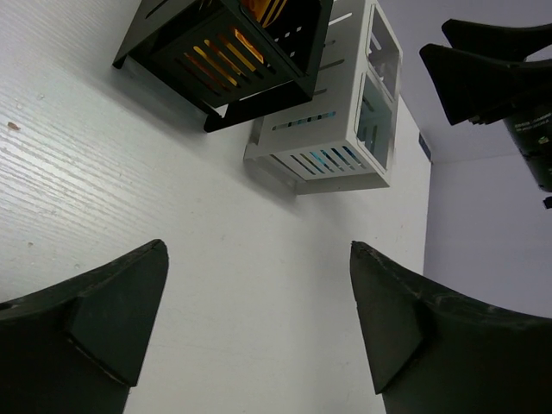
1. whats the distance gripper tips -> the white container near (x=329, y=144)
0.195 m.
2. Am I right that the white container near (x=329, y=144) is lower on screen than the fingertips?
No.
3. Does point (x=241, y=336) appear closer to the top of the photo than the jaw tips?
No.
